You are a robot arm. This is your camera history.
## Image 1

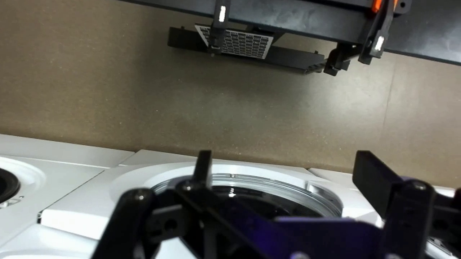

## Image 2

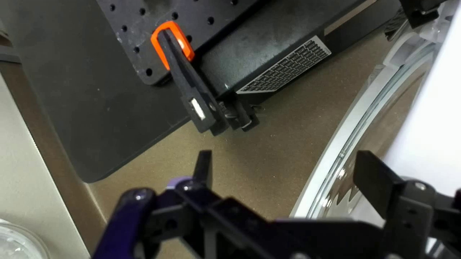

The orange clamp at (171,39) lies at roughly 22.7 centimeters from the camera.
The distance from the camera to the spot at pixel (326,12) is 20.6 centimeters.
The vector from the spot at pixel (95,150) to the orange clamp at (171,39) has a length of 15.7 centimeters.
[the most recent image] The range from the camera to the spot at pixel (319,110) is 86.3 centimeters.
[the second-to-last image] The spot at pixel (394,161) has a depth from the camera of 113.9 centimeters.
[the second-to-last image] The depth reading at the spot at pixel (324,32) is 36.3 centimeters.
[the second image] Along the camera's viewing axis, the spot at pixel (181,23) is 23.1 centimeters out.
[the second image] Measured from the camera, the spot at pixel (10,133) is 108.0 centimeters away.
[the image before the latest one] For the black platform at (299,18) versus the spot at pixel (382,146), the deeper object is the spot at pixel (382,146).
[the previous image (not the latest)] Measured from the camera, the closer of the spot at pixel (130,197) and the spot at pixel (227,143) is the spot at pixel (130,197).
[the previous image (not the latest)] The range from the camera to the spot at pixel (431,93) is 112.1 centimeters.
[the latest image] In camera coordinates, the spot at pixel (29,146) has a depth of 111.7 centimeters.
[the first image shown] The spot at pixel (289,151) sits 108.6 centimeters from the camera.
